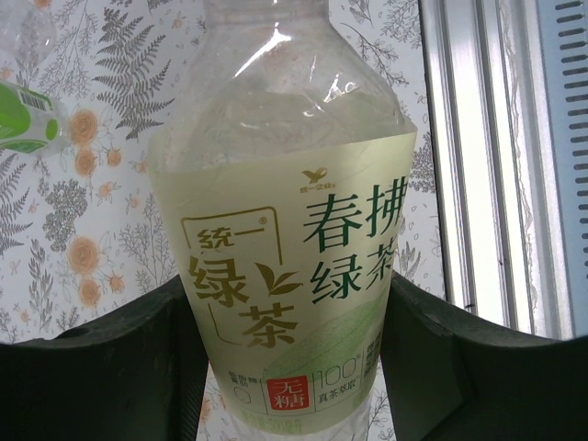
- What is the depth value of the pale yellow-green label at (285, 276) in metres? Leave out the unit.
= 0.083
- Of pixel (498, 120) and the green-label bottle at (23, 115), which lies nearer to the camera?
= pixel (498, 120)
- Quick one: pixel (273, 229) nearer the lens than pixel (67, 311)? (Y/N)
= Y
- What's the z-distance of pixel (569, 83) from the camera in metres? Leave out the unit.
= 0.292
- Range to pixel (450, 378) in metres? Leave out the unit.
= 0.067
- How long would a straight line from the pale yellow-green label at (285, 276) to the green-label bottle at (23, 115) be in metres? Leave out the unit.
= 0.395
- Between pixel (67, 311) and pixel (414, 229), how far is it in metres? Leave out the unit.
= 0.389
